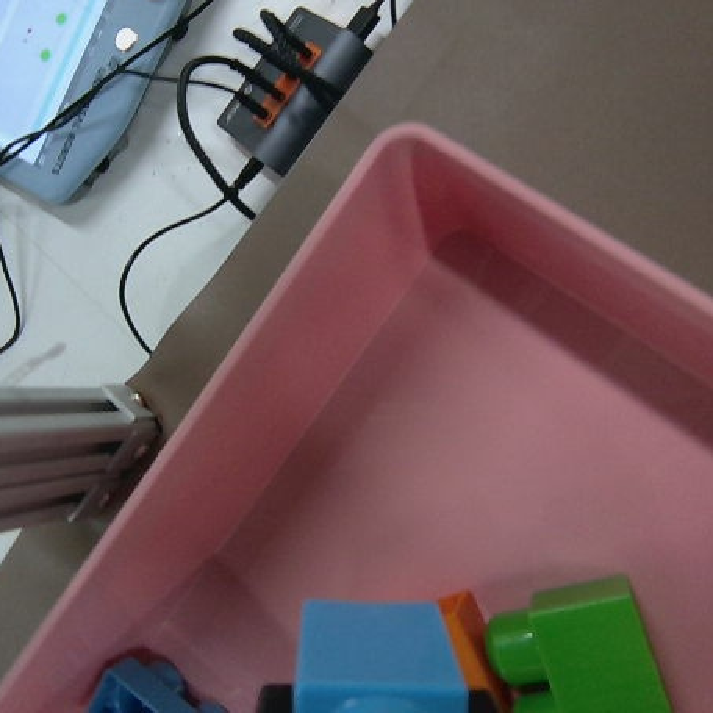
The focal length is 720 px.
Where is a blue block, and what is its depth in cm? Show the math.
Location: (368, 657)
Edges: (299, 656), (454, 656)
Size in pixels = 454 - 299 = 155 px
Real size ≈ 2.8 cm
Depth = focal length · real size / size in pixels = 720 · 2.8 / 155 = 13.0 cm
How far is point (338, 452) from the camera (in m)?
0.336
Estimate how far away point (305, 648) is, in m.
0.131
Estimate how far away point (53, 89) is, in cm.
51.3
